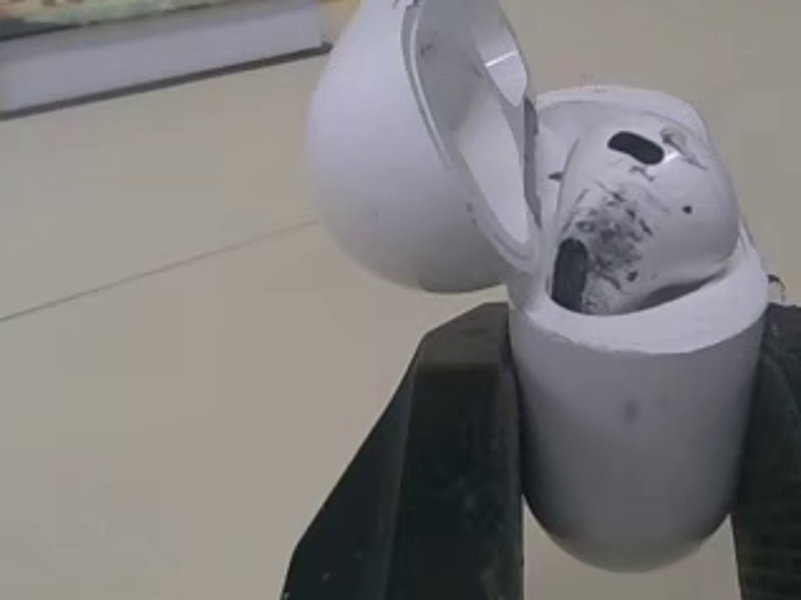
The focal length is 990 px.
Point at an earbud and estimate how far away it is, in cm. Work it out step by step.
Pixel: (648, 215)
Endpoints: (644, 117), (644, 306)
Size in the image = 306 - 117 = 189 px
True size: about 1.5 cm
Distance = focal length * true size / size in the image = 990 * 1.5 / 189 = 7.9 cm
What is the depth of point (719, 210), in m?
0.074
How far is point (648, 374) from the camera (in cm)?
7.1
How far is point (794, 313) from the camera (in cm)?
8.1
